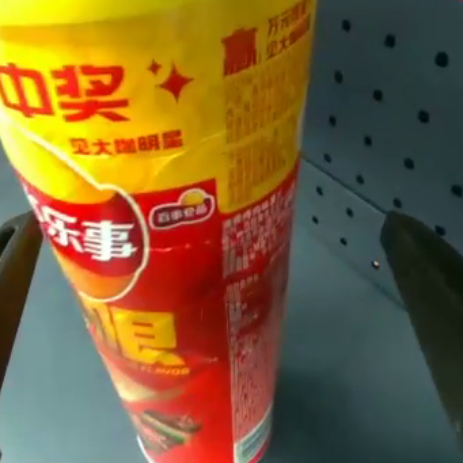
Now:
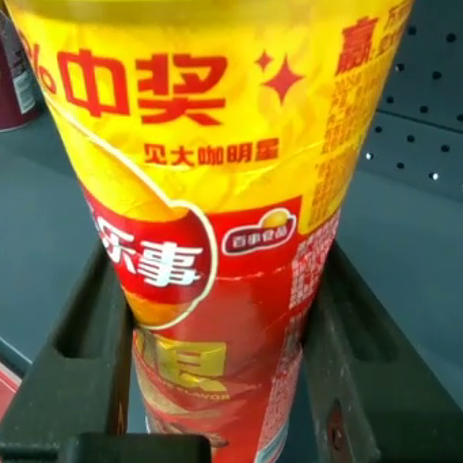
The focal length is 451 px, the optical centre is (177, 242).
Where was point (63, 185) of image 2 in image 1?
hidden
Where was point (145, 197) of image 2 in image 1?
moved
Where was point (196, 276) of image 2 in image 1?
moved
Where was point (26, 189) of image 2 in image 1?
out of view
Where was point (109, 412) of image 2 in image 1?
on the gripper
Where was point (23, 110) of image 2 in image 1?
hidden
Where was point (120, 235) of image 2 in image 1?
on the gripper
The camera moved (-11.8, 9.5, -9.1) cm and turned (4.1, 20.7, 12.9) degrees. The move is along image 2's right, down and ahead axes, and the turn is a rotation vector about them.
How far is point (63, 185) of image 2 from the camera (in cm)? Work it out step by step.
Same point in image 1: hidden, so can't triangulate
Depth by eye ≈ 34.7 cm
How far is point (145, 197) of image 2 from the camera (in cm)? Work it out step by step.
Same point in image 1: it moved, so can't triangulate
Depth by eye ≈ 6.6 cm
